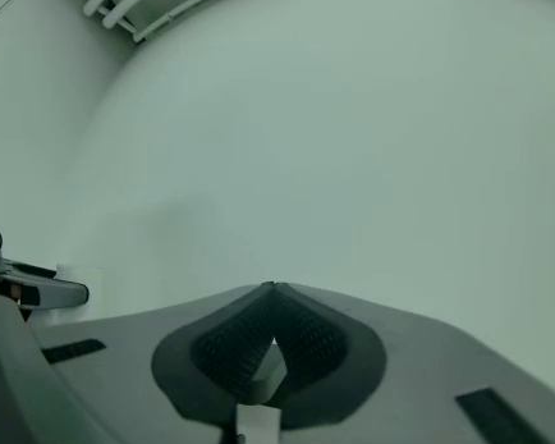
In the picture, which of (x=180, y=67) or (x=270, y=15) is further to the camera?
(x=180, y=67)

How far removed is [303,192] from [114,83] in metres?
1.453

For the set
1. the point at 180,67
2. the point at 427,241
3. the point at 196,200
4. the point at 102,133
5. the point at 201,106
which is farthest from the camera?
the point at 102,133

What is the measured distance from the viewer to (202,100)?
0.356 meters

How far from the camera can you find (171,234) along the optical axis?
11.53 inches

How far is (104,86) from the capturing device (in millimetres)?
851

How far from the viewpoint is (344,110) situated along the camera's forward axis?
238 millimetres

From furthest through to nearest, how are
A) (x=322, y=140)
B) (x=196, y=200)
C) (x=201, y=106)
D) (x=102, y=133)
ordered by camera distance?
1. (x=102, y=133)
2. (x=201, y=106)
3. (x=196, y=200)
4. (x=322, y=140)

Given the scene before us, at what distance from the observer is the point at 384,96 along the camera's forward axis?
222mm

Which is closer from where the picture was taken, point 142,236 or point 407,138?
point 407,138

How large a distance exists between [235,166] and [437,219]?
0.272m

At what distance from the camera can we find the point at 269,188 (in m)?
0.252

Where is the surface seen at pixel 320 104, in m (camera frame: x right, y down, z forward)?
(0.067, -0.176, 0.254)

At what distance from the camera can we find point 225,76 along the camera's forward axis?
354mm

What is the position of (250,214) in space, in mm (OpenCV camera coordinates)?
(-36, -10, 253)

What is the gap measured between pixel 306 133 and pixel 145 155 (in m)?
0.379

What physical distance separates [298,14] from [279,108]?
1.277ft

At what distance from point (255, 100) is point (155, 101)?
38.6 centimetres

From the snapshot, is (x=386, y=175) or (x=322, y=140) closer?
(x=386, y=175)

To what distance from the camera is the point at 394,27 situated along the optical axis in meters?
0.238

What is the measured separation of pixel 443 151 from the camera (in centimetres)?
18.5

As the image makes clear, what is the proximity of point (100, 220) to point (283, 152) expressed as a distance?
1.613 feet

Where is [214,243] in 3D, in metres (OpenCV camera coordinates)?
(-0.087, 0.032, 0.262)
